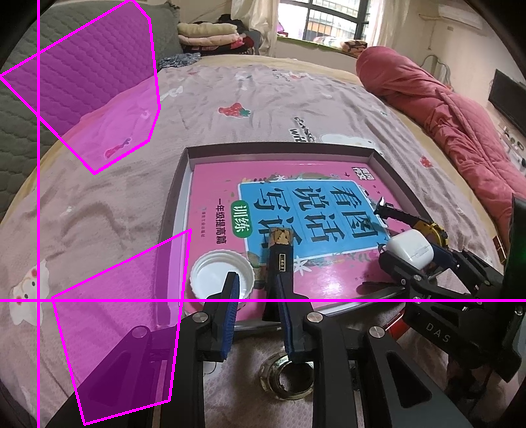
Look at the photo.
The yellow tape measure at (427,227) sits 17.8 centimeters from the camera.
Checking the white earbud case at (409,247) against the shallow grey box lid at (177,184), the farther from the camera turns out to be the shallow grey box lid.
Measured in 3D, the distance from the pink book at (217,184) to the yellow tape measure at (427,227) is 26.4 centimeters.
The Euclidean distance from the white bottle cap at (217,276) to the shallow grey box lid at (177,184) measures 11.8 centimeters.
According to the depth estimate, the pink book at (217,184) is 24.4 centimeters from the camera.
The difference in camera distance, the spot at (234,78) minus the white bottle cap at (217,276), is 38.6 centimeters.
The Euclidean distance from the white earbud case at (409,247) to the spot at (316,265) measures 9.3 centimeters.
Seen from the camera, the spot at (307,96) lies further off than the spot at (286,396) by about 38.4 centimeters.
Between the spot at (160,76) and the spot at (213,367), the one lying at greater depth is the spot at (160,76).
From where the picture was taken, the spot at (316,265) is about 18.1 centimeters away.
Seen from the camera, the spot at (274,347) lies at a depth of 13.8 centimeters.
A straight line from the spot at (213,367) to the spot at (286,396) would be 5.3 centimeters long.
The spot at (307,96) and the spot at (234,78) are 25.6 centimeters apart.
